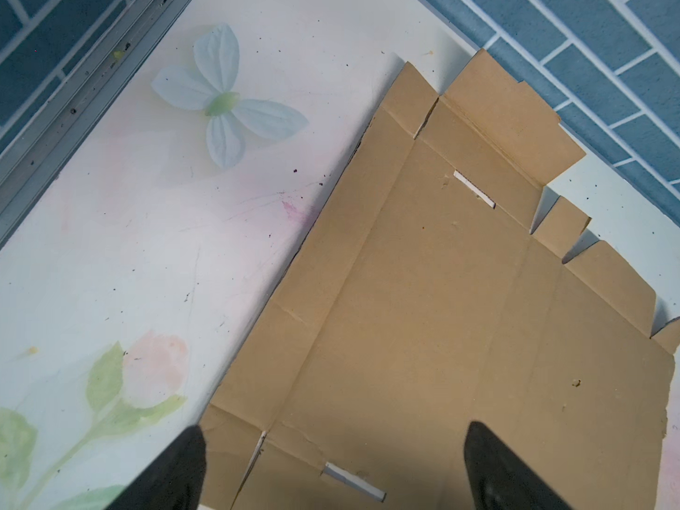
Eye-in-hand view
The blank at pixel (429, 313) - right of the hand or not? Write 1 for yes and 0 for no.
1

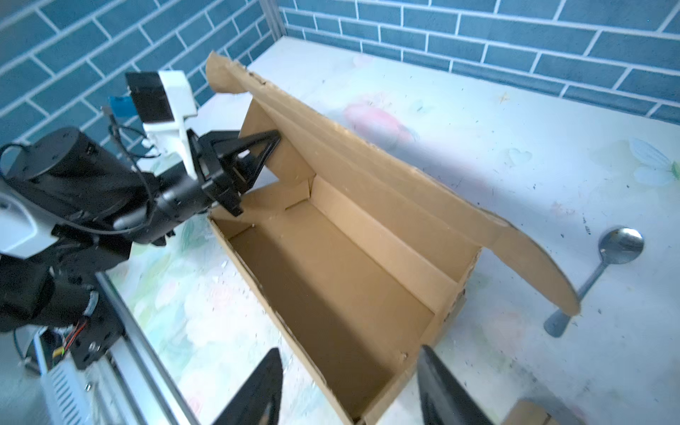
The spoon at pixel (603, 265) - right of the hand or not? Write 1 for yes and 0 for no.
1

